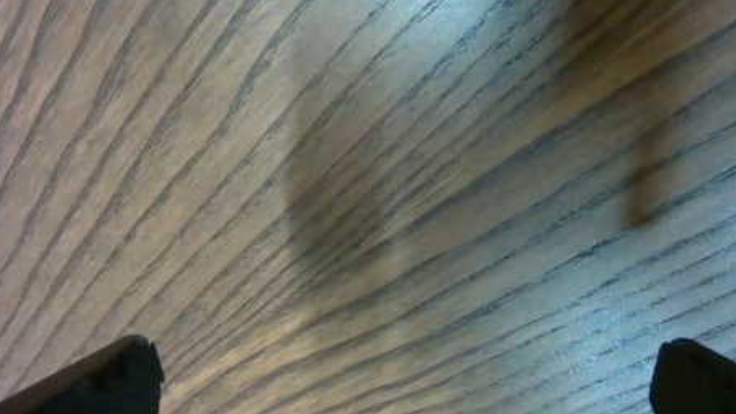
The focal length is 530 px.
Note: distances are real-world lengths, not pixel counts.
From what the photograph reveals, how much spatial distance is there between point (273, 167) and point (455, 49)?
55 mm

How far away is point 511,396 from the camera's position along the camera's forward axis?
0.471 ft

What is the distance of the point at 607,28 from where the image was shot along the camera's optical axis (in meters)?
0.098

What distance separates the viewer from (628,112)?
0.338 feet

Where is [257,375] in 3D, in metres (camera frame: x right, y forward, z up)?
(-0.034, 0.172, -0.052)

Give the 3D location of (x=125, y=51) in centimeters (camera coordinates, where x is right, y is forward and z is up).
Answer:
(-6.1, 13.6, 3.9)

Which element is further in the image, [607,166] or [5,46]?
[5,46]

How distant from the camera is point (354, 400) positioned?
0.163m

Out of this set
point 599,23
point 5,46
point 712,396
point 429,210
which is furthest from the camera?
point 5,46

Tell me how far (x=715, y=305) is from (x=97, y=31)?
162 millimetres

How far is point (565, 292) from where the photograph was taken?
125 mm

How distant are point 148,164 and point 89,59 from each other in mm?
31

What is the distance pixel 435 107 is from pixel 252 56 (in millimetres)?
45

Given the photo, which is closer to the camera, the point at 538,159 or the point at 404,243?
the point at 538,159

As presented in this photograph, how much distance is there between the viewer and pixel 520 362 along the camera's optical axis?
0.138 metres

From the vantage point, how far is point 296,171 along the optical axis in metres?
0.135

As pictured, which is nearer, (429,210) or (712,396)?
(712,396)

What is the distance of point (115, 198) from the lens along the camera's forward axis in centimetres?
15.9

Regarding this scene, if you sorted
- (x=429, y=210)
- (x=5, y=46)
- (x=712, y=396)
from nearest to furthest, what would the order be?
(x=712, y=396) → (x=429, y=210) → (x=5, y=46)

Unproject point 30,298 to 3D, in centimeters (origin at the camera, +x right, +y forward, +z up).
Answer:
(-11.5, 19.2, -3.1)

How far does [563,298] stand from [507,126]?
4.5 cm

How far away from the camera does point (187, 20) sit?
0.415 ft

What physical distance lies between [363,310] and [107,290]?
3.45 inches
